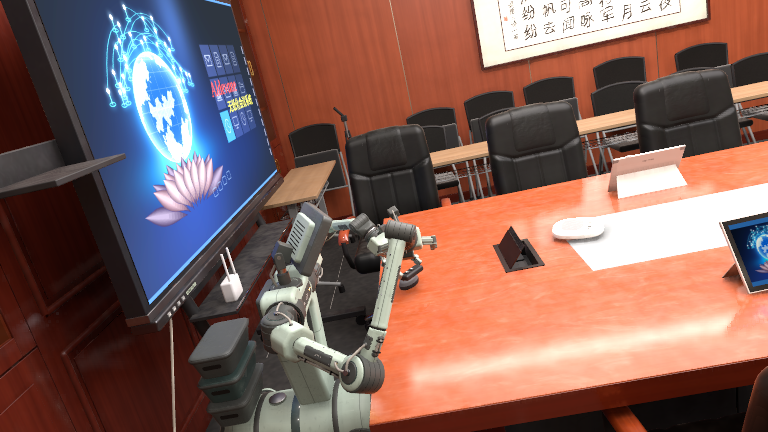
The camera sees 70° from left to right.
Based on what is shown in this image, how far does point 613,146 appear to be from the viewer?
13.936ft

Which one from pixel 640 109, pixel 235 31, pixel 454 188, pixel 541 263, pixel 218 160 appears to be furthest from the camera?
pixel 454 188

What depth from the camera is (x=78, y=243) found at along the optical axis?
1.966m

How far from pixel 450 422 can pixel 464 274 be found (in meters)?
0.732

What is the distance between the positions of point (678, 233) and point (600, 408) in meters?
0.892

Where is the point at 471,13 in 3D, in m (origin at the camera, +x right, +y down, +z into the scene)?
(0.781, -1.808, 4.876)

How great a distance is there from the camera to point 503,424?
4.085 ft

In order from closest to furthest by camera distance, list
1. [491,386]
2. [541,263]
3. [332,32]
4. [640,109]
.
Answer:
[491,386] → [541,263] → [640,109] → [332,32]

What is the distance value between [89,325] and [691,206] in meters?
2.246

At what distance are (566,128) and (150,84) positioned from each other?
2.132 meters

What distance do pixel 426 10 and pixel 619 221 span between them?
3408 mm

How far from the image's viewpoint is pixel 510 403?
1.228m

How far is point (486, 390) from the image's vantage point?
1279 millimetres

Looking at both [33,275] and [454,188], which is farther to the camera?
[454,188]

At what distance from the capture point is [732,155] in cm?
251.1

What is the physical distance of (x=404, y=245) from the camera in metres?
1.278

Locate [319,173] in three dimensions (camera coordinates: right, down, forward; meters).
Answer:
(-0.511, -0.337, 4.326)

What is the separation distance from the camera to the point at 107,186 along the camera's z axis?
1.588 m

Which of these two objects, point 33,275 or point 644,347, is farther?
point 33,275

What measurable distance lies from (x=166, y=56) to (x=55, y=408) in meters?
1.332

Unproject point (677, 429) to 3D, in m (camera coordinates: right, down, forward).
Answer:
(0.755, 0.549, 1.405)

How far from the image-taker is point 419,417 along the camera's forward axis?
4.083 feet

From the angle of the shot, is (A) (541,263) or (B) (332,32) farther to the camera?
(B) (332,32)
